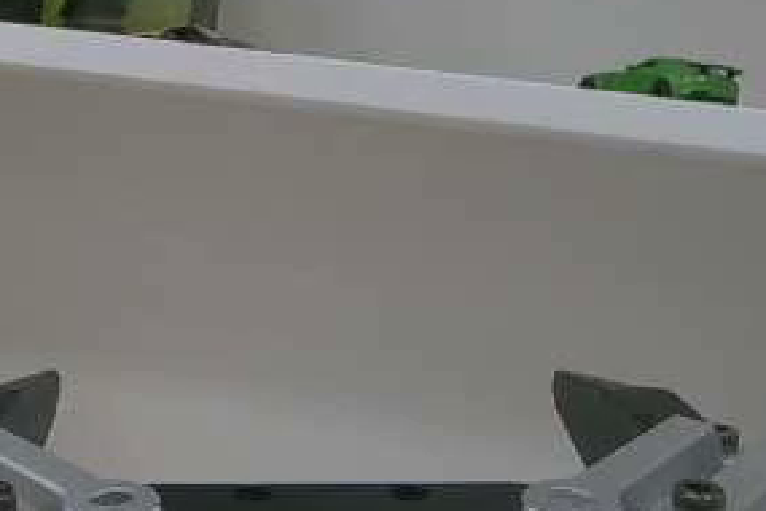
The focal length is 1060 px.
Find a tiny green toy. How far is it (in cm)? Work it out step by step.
Location: (684, 79)
Endpoints: (612, 71), (738, 85)
Size in the image = √((738 − 612)² + (85 − 71)²) = 127 px
Real size ≈ 5.6 cm
Distance = focal length × real size / size in the image = 1060 × 5.6 / 127 = 46.7 cm
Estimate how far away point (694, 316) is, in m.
0.640
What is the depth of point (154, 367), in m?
0.705
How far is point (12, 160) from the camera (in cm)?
72.5
